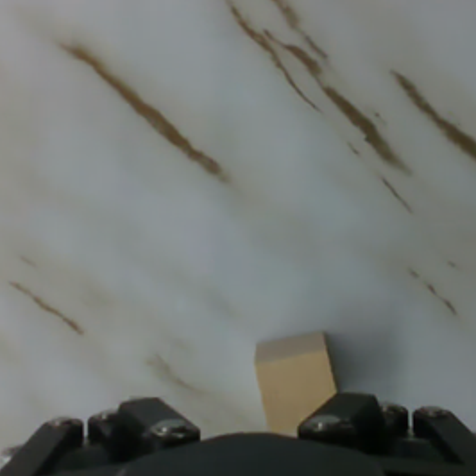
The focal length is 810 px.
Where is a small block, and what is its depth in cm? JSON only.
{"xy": [290, 358], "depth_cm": 32.3}
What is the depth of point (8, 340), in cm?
35.3
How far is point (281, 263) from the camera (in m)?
0.35
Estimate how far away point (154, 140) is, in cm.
34.4
